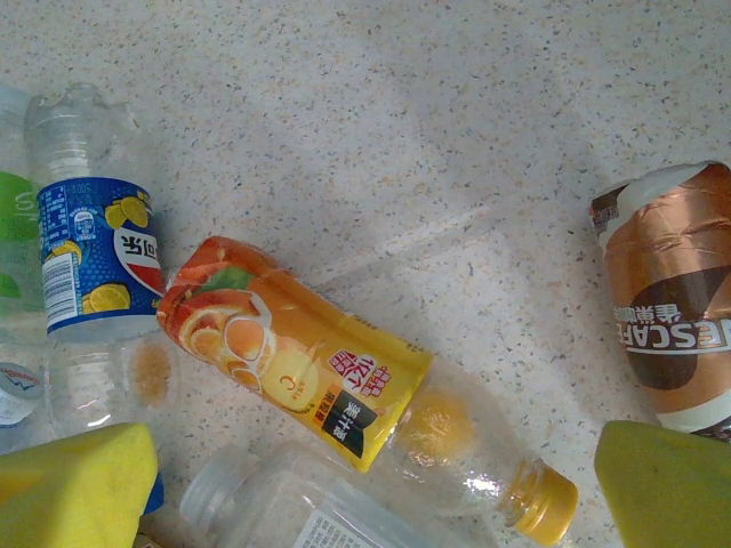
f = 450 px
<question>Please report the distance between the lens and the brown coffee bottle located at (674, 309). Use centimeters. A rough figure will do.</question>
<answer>I'd estimate 18cm.</answer>
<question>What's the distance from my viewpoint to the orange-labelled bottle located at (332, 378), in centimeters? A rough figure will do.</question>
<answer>Roughly 19cm.</answer>
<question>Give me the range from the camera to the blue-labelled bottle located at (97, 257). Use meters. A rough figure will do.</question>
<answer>That's 0.22m.</answer>
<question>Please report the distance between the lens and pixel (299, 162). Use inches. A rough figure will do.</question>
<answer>I'd estimate 11in.</answer>
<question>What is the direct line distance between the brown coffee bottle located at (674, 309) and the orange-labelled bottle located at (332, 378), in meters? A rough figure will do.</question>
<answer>Estimated: 0.14m.</answer>
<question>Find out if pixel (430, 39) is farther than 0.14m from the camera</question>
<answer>yes</answer>
